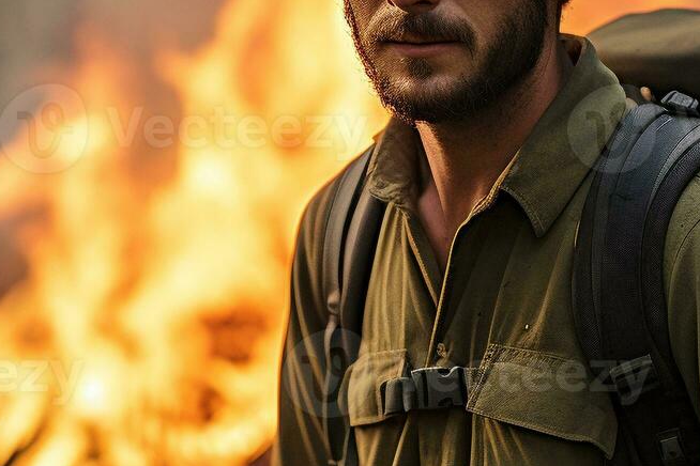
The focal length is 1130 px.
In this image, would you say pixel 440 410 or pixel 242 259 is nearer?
pixel 440 410

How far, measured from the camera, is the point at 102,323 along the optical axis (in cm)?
693

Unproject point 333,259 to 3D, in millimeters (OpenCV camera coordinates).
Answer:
(-38, 60, 2676)

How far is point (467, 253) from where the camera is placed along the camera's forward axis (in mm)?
2325

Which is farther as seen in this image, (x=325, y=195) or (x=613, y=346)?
(x=325, y=195)

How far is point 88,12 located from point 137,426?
4.45 meters

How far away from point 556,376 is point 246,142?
5085mm

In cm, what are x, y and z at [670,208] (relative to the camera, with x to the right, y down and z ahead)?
(58, -4, 202)

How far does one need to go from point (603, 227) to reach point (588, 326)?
185mm

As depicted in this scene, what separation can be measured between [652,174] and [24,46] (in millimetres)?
9302

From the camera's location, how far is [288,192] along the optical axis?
685cm

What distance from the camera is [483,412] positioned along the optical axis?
2.15 m

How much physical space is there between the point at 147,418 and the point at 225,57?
2.34m

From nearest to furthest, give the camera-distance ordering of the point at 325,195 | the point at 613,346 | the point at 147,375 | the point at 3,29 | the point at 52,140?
the point at 613,346, the point at 325,195, the point at 147,375, the point at 52,140, the point at 3,29

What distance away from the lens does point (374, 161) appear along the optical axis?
2.59 m

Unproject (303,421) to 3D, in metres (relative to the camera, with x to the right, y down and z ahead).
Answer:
(-0.11, 0.46, 2.79)

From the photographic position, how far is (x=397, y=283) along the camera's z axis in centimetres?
250

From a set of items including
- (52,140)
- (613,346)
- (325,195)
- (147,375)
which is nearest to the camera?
(613,346)

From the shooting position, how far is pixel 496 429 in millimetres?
2154

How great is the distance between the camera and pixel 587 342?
2050 mm

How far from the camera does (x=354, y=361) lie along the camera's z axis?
2.58 m

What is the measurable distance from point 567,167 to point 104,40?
7.97 metres
